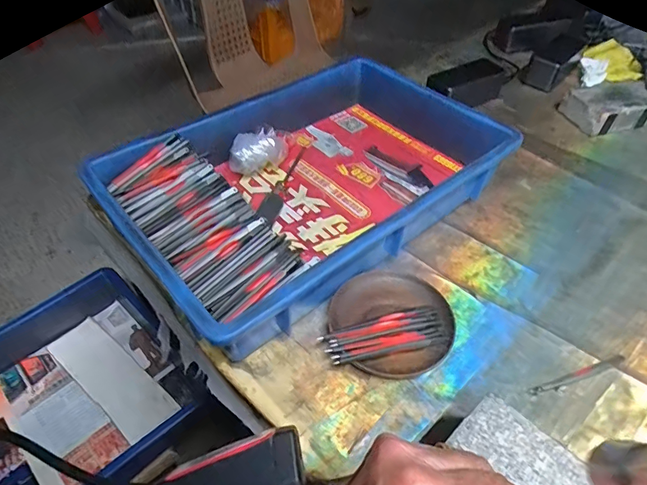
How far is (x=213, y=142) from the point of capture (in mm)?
511

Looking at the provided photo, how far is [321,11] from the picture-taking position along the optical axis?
6.249 ft

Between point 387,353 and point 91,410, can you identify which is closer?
point 387,353

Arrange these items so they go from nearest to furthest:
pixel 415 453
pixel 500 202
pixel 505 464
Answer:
pixel 415 453 → pixel 505 464 → pixel 500 202

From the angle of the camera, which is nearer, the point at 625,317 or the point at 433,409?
the point at 433,409

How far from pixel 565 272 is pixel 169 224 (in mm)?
422

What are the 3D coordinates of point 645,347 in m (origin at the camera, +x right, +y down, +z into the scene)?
(0.305, 0.100, 0.406)

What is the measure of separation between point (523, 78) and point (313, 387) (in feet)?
2.207

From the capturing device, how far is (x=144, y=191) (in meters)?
0.457

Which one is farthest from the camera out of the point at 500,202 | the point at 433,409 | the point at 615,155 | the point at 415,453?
the point at 615,155

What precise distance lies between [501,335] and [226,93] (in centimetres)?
83.5

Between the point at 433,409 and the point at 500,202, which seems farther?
the point at 500,202

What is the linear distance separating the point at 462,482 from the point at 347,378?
19.8cm

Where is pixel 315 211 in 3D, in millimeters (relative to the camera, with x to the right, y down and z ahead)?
(-10, -36, 509)

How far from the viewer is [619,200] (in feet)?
1.788

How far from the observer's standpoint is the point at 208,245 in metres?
0.418

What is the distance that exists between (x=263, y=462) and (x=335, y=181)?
0.398 meters

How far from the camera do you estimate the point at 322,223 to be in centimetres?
50.0

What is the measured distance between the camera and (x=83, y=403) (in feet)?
1.887

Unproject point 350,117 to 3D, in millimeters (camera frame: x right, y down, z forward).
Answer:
(42, -192, 655)

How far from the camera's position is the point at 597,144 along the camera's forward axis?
630 millimetres

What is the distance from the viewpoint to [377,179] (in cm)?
55.6

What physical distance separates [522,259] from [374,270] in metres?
0.170
